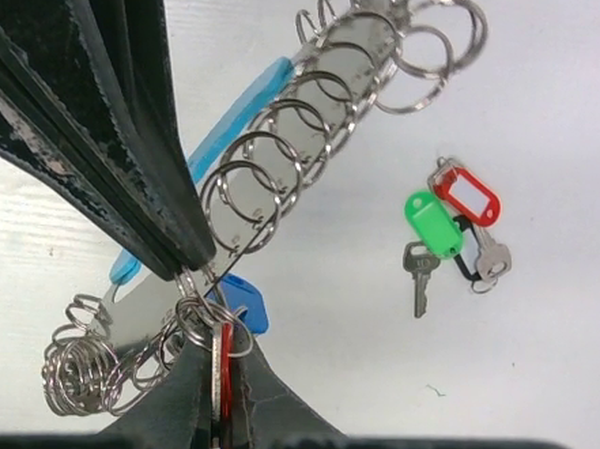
### If the green tag at x=431, y=222 were shoved to the left across the picture, would it head toward the edge or the middle?
the middle

### If this photo were cut into a left photo and a right photo, which one, left or right, would the green tag at x=431, y=222 mostly fit into?
right

